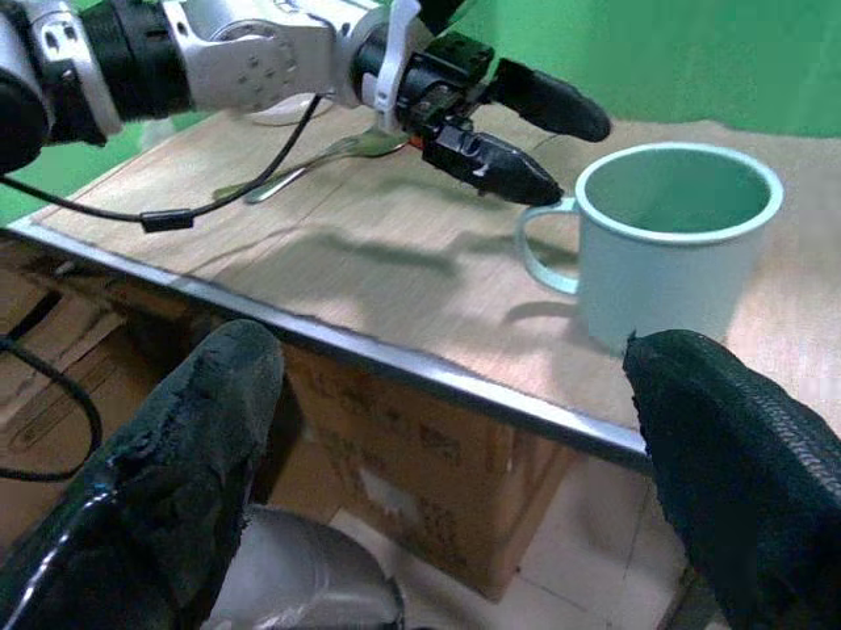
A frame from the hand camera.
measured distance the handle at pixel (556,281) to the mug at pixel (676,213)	7 centimetres
